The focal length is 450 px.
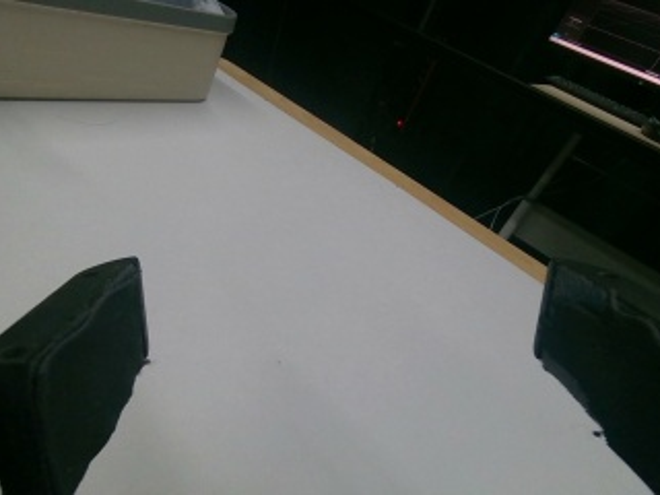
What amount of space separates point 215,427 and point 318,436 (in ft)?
0.15

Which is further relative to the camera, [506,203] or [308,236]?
[506,203]

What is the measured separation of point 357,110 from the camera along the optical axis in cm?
164.8

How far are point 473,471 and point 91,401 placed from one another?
201mm

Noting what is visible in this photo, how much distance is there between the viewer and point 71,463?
2.50 inches

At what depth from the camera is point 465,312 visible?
0.33 meters

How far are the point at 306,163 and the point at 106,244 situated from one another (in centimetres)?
23.1

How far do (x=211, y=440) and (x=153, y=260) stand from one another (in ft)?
0.37

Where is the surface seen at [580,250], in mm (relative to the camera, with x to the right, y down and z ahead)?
(868, 11, 1607)

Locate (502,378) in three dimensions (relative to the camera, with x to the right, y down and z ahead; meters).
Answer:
(0.106, 0.081, 0.284)

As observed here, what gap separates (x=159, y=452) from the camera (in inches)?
6.56

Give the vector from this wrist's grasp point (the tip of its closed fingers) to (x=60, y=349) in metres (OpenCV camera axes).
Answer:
(-0.040, 0.008, -0.051)

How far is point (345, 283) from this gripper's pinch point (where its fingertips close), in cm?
19.0

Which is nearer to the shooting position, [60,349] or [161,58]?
[60,349]

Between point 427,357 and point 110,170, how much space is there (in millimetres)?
244

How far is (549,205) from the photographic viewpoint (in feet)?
5.32

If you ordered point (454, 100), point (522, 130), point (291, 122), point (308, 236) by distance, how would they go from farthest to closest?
point (454, 100) > point (522, 130) > point (291, 122) > point (308, 236)

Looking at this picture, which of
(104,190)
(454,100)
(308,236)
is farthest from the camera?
(454,100)

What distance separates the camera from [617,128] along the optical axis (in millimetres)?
1010

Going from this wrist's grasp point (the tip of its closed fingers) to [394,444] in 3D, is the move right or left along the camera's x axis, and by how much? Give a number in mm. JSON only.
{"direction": "right", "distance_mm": 29}

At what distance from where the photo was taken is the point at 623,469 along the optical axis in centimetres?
26.0

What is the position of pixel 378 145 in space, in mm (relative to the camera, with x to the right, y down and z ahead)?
(227, -485, 2148)

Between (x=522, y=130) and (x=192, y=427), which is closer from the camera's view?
(x=192, y=427)

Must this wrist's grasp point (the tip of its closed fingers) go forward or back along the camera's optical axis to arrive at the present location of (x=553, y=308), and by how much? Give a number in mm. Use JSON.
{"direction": "back", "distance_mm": 21}

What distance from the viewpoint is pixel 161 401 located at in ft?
0.60

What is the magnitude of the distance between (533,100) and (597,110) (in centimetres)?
32.3

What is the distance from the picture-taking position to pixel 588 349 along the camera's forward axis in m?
0.08
